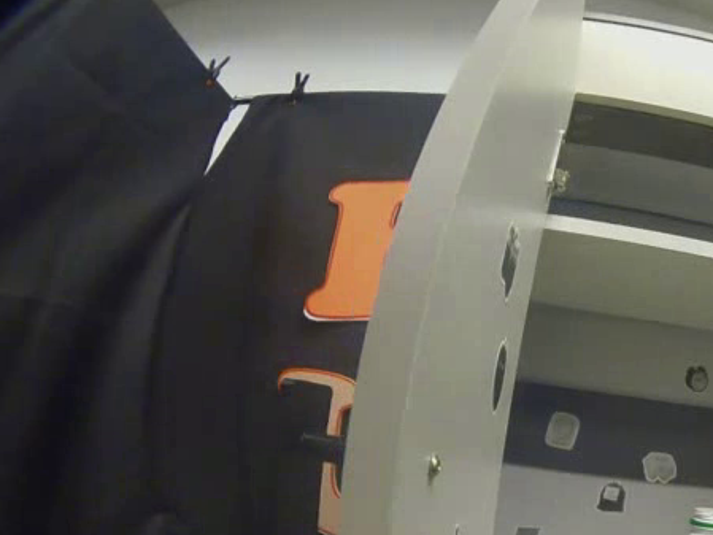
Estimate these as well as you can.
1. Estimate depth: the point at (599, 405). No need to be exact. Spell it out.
Fifty-four centimetres.
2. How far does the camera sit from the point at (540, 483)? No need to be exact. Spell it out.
Fifty-three centimetres.
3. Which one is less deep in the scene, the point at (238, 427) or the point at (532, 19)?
The point at (532, 19).
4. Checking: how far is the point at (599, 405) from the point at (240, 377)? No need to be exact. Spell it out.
Sixty-five centimetres.
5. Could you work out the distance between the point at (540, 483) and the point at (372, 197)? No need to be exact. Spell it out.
Sixty-four centimetres.
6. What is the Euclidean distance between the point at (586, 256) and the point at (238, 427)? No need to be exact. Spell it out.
Seventy-two centimetres.
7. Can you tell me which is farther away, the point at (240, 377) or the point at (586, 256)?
The point at (240, 377).
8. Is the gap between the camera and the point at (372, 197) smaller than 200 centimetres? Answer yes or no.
Yes.
